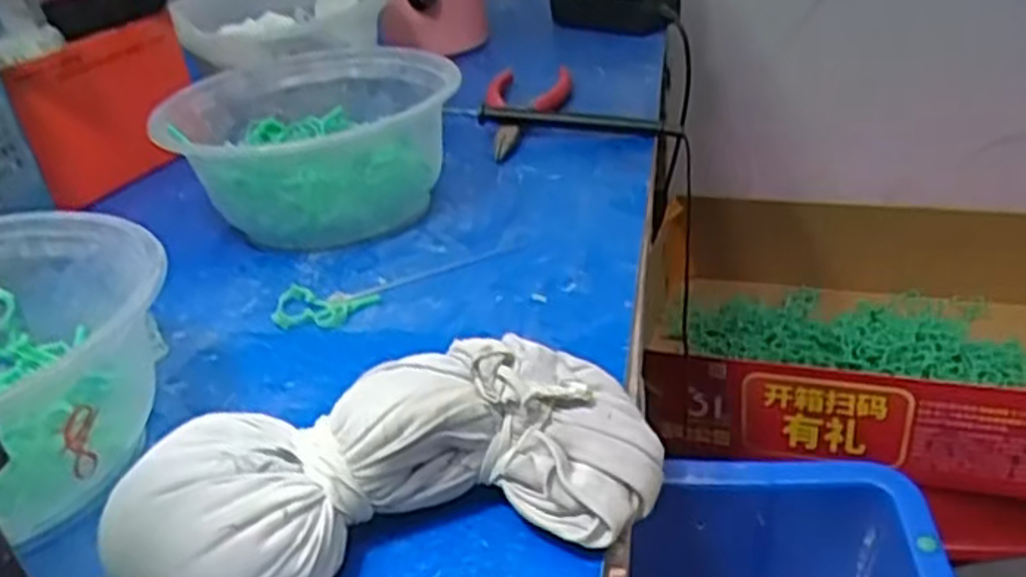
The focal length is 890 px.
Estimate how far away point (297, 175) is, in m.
0.40
